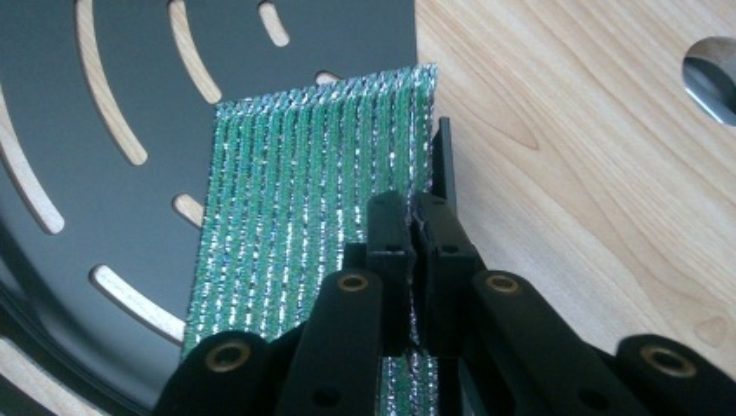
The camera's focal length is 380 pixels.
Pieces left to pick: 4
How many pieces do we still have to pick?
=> There are 4 pieces left to pick.
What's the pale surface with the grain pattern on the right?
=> A wood-grain tabletop
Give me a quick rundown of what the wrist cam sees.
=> A black gripper is closed or nearly closed over the right edge of a shiny green and silver striped piece. The piece lies partly over a dark panel with slots cut in it, on a light wood-grain surface. There's also a round hole or metallic fitting in the surface at the upper right.
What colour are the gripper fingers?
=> Black
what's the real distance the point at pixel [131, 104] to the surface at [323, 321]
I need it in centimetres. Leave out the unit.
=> 15.1
